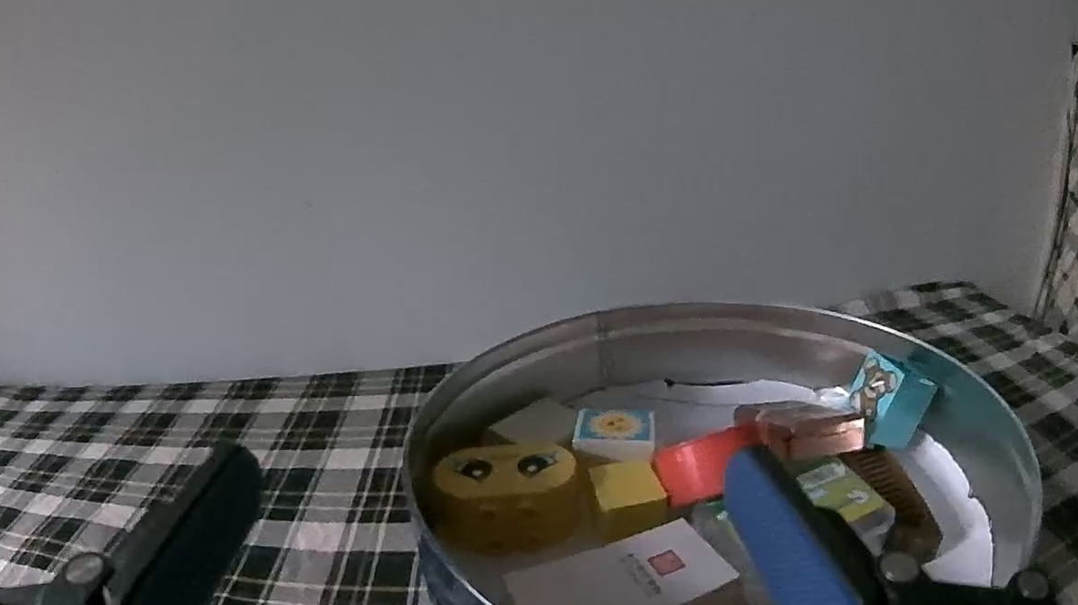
the yellow face block near (499, 495) width (real): 6 centimetres
the white box near (646, 594) depth (from camera): 16 centimetres
